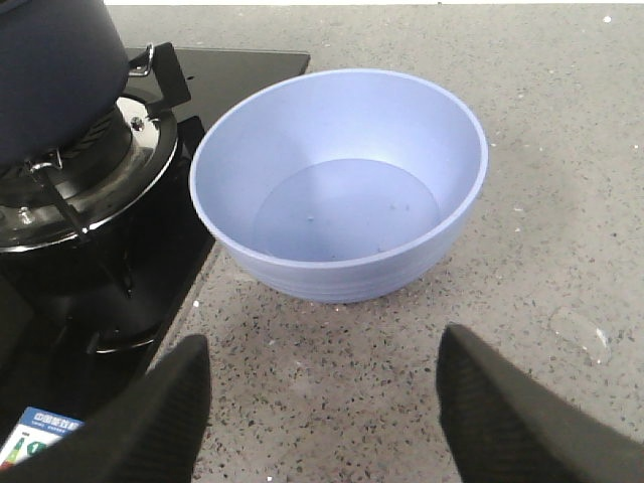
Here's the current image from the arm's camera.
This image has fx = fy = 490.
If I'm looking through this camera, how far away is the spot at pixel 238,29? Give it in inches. 20.0 in.
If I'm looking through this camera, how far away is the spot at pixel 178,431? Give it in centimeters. Close to 9.0 cm.
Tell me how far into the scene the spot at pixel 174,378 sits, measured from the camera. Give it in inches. The depth is 3.5 in.
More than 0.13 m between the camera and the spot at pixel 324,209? Yes.
